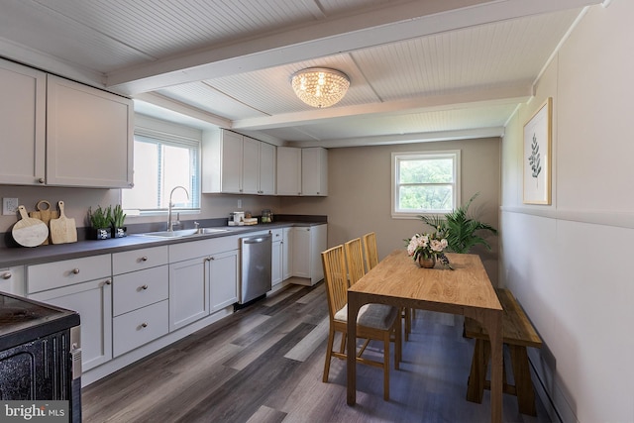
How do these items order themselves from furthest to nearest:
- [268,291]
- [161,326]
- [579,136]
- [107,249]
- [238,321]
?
[268,291]
[238,321]
[161,326]
[107,249]
[579,136]

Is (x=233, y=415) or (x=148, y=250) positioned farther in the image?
(x=148, y=250)

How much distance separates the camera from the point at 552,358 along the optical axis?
1.86 meters

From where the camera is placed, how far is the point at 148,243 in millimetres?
2330

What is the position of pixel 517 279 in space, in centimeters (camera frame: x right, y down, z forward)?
(191, 65, 289)

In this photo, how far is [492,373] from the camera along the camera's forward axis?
1.58 meters

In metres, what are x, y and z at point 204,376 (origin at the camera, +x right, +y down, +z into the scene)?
(-0.79, 1.17, 2.14)

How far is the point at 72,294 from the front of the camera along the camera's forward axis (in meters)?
1.90

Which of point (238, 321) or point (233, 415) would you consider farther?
point (238, 321)

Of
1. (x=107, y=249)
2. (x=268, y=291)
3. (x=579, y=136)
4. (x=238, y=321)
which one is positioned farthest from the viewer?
(x=268, y=291)

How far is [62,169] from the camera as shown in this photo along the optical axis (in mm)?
2119

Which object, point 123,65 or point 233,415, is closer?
point 233,415

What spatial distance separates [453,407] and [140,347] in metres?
2.26

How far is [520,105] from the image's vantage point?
2836mm

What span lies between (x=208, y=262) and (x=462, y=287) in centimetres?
224

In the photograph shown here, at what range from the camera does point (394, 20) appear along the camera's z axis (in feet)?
4.84

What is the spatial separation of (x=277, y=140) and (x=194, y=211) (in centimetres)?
174

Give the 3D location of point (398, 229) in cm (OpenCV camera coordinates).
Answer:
(125, 27, 463)

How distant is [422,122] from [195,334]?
333 cm

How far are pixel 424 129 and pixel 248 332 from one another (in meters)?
3.20

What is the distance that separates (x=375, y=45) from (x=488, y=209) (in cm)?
335

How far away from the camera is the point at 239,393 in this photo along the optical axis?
196 cm

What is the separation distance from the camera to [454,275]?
2188mm
